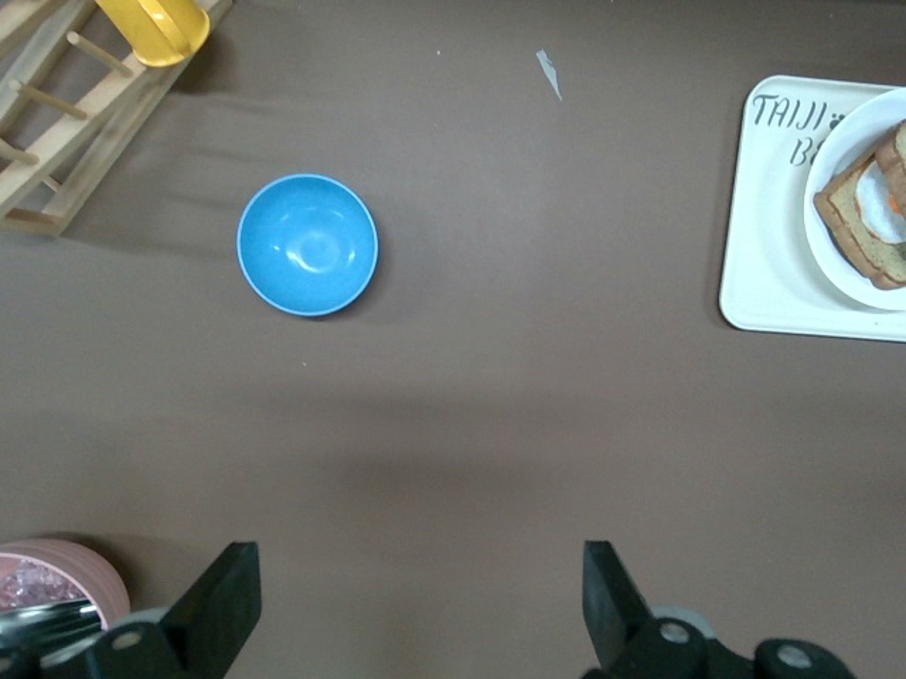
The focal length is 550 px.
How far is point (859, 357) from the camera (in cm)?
61.3
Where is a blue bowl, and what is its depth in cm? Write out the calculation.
Location: (306, 241)
Opposite edges: (256, 194), (358, 295)
Span in pixels = sqrt((358 - 256)**2 + (295 - 194)**2) = 144 px
True span ~ 13.6 cm
Depth = focal length * true span / span in pixels = 550 * 13.6 / 144 = 51.9 cm
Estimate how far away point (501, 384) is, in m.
0.603
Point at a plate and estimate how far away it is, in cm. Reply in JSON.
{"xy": [859, 130], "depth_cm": 55.8}
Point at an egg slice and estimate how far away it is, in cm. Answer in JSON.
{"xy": [882, 218], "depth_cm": 55.5}
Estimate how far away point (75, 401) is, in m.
0.589
